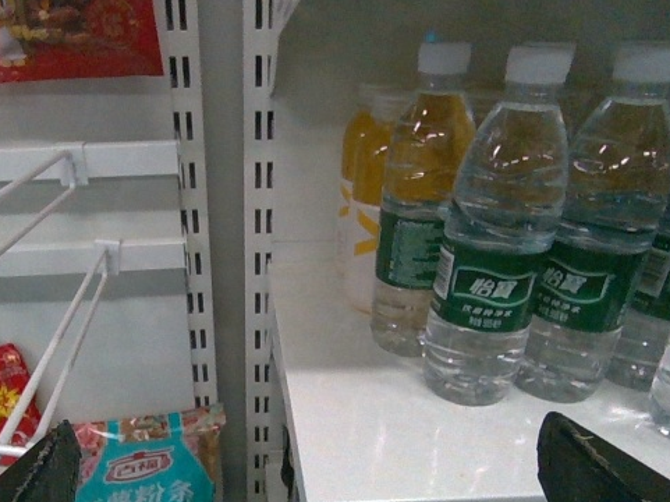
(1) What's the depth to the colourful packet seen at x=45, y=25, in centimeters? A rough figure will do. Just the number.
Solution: 43
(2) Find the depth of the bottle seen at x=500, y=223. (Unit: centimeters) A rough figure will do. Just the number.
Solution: 33
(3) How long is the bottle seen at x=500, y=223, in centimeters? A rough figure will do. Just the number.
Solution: 22
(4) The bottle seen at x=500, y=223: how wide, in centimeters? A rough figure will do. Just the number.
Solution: 6
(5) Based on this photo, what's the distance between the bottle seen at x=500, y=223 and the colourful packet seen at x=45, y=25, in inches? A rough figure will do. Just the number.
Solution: 15
